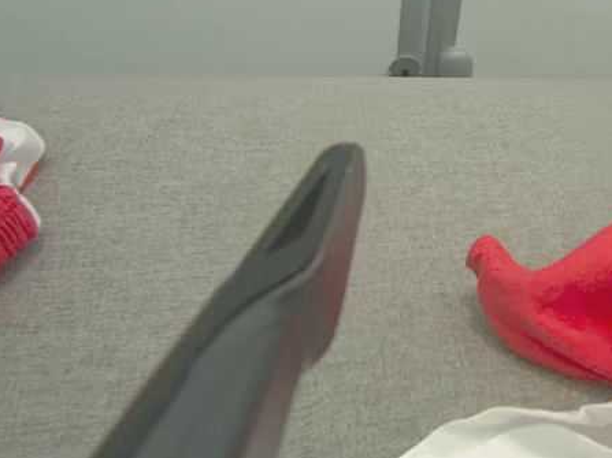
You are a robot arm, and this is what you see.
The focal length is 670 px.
Seen from the camera, pixel (410, 88) lies at a depth of 416 millimeters.
In camera coordinates, pixel (14, 335) has a depth of 260 millimeters.
The distance from pixel (410, 88) to pixel (448, 378) is 228 millimeters.
